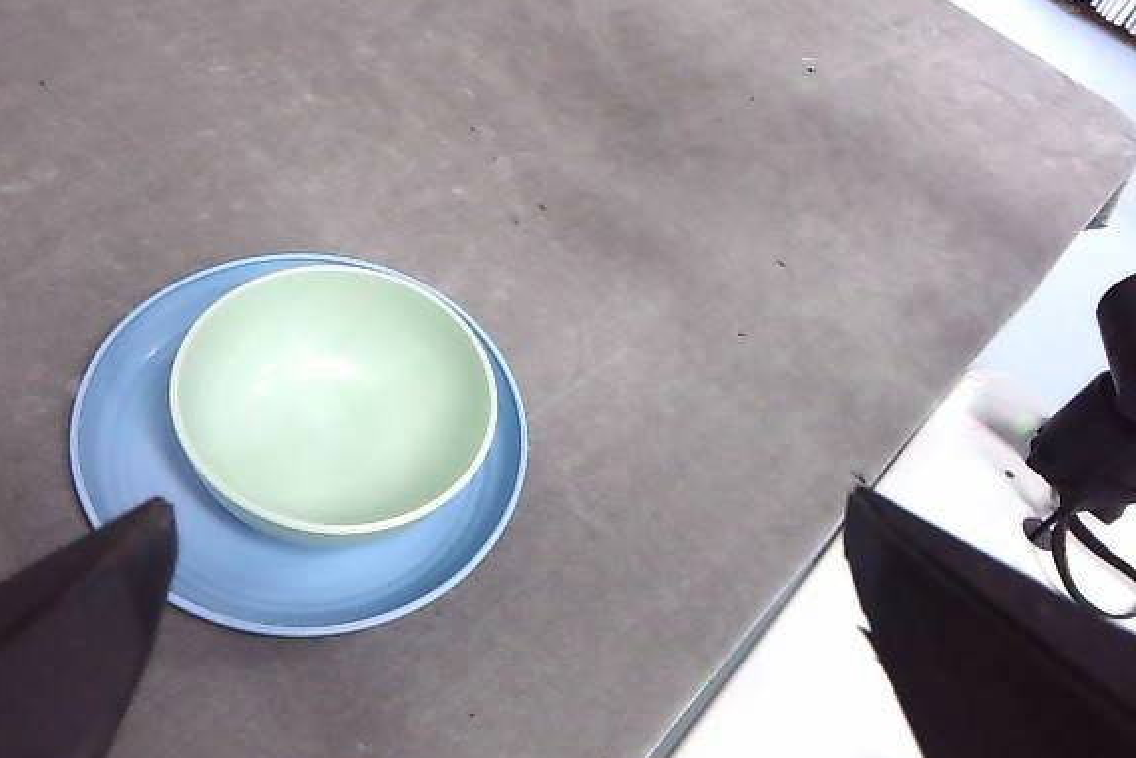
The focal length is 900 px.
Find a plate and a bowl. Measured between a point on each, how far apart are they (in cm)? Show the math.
Plate: pixel (249, 579), depth ≈ 38.1 cm
Bowl: pixel (333, 398), depth ≈ 44.3 cm
Offset across the image ≈ 7.3 cm
Depth offset = 44.3 − 38.1 = 6.2 cm
Total distance = √(offset across the image² + depth offset²) = √(7.3² + 6.2²) = 9.6 cm
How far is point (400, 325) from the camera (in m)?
0.452
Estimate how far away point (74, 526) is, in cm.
38.2
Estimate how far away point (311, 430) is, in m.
0.430
